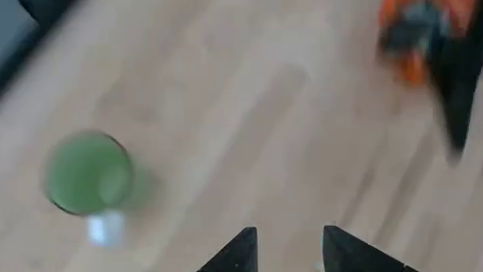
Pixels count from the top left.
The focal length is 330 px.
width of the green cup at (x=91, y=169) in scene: 3.4 inches
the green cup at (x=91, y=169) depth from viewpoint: 14.2 inches
